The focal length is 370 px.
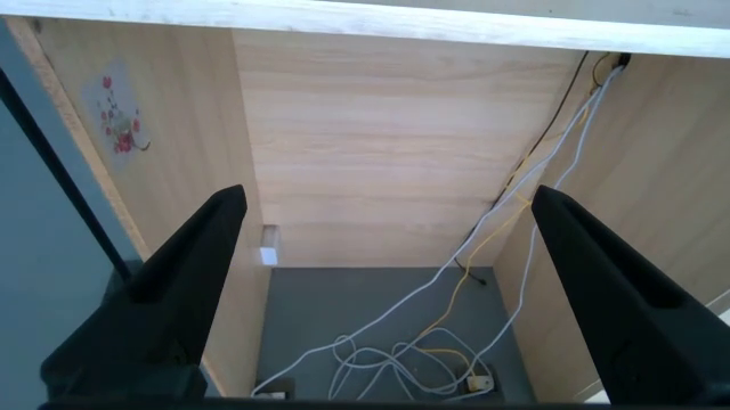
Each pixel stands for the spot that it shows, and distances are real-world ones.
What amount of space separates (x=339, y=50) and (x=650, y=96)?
62.2cm

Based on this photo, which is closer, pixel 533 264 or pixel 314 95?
pixel 314 95

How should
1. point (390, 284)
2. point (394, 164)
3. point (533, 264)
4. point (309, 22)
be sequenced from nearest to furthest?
point (309, 22), point (394, 164), point (533, 264), point (390, 284)

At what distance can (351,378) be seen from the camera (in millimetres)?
1119

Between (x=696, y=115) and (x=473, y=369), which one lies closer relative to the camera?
(x=696, y=115)

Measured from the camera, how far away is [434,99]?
0.886 m

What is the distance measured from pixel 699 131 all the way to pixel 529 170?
1.351 feet

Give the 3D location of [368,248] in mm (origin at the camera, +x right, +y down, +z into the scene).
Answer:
(8, 106, 1258)

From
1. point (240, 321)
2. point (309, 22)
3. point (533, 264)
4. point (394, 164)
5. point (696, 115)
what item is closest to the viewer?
point (309, 22)

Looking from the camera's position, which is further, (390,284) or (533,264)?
(390,284)

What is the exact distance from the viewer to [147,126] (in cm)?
42.6

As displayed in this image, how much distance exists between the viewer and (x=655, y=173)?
0.748 meters

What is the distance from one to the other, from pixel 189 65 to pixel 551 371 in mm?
1127

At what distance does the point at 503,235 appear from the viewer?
1.259 metres

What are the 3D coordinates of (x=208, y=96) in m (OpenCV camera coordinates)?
(-0.256, -0.195, 0.616)

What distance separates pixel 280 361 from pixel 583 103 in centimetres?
105.3

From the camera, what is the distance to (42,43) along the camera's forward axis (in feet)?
0.904

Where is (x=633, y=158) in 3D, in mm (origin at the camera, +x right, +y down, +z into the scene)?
(552, -121, 795)

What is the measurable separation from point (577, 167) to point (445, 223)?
40.2 cm

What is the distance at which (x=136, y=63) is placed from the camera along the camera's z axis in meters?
0.397

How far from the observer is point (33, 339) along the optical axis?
1.160 metres

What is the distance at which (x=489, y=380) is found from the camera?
1145mm

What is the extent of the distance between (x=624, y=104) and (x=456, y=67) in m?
0.360
